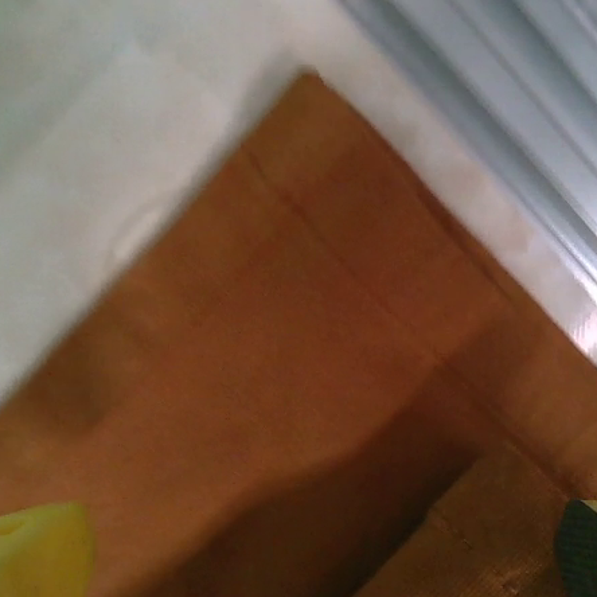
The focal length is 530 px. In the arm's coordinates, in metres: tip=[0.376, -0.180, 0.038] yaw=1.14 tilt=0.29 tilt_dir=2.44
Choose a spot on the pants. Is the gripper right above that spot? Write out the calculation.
Pants: pixel (234, 365)
Going straight down, the gripper lands at: (319, 463)
Gap right in the picture ≈ -0.018 m
Gap up in the picture ≈ 0.024 m
Picture right, in the arm's axes = (cos(yaw), sin(yaw)) = (cos(1.14), sin(1.14)) = (0.418, 0.909)
Picture up, in the arm's axes = (-sin(yaw), cos(yaw)) = (-0.909, 0.418)
Move = gap right × picture right + gap up × picture up = -0.018 × (0.418, 0.909) + 0.024 × (-0.909, 0.418) = (-0.029, -0.006) m
New position = tip + move = (0.376, -0.180) + (-0.029, -0.006) = (0.347, -0.186) m
Length of the move = √((-0.029)² + (-0.006)²) = 0.030 m
Lined up (within 0.02 m)? 0.030 ≥ 0.02, so no
